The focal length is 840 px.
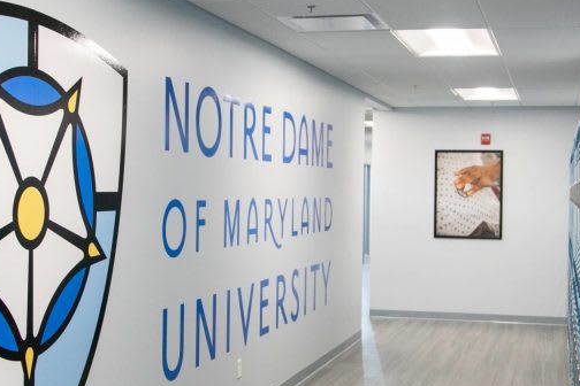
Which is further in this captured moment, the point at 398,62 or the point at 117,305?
the point at 398,62

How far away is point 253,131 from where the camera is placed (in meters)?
5.04

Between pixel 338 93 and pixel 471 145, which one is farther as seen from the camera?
pixel 471 145

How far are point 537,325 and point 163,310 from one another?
224 inches

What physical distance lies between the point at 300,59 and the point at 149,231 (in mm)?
2456

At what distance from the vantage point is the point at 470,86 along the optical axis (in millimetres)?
7016

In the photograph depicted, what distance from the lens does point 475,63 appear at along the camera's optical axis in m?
5.70

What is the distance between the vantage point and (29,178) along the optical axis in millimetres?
2936

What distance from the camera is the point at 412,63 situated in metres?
5.81

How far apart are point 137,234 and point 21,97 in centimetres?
95

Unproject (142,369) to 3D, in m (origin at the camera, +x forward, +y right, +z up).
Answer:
(3.69, -0.64, -0.77)

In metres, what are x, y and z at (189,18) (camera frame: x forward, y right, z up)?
(4.21, -0.48, 0.84)

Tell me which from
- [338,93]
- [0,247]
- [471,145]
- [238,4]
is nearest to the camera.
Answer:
[0,247]

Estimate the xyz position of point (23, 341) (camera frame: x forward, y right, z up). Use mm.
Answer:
(2904, -889, -503)

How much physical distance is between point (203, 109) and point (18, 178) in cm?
157

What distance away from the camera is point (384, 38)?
489 centimetres

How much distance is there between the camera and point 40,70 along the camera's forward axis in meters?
3.01

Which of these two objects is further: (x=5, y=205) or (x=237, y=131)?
(x=237, y=131)

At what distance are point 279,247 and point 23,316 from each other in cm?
272

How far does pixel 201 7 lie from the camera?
4.30m

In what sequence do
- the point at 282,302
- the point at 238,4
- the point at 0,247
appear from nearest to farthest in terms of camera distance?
the point at 0,247, the point at 238,4, the point at 282,302

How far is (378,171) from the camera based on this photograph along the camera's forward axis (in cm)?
922

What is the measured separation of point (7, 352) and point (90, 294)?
527 millimetres
